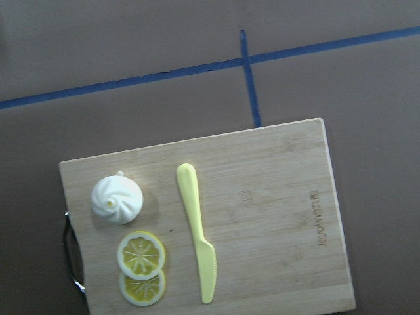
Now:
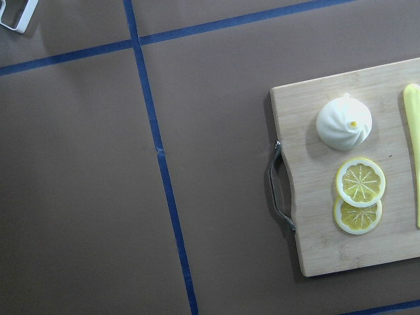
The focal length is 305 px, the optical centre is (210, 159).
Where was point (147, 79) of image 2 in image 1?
out of view
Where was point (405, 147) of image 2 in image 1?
[185, 222]
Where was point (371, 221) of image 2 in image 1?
[154, 293]
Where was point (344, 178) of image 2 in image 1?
[125, 251]
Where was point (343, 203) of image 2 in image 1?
[125, 274]
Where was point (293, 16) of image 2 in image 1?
[83, 97]
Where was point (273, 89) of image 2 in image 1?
[60, 164]
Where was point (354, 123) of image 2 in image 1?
[110, 203]
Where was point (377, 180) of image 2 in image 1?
[156, 254]
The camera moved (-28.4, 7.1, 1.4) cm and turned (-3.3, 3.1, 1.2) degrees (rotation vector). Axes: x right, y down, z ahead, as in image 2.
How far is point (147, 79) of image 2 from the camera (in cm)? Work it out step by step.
Match in image 1: out of view, so can't triangulate
Depth ~ 37.3 cm
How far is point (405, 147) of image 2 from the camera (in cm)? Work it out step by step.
Match in image 1: (185, 222)
Lens distortion: small
With the camera's turn undone = (185, 222) rotated by (3.3, -3.1, -1.2) degrees = (170, 205)
Disparity in x = 170 - 405 = -235 px
Pixels from centre = 170 - 210 = -40 px
Depth = (focal length * move right - pixels from centre * move ahead) / disparity = (305 * (-28.4) - (-40) * 1.4) / (-235) = (-8662 - (-56)) / (-235) = -8606 / (-235) = 36.6 cm
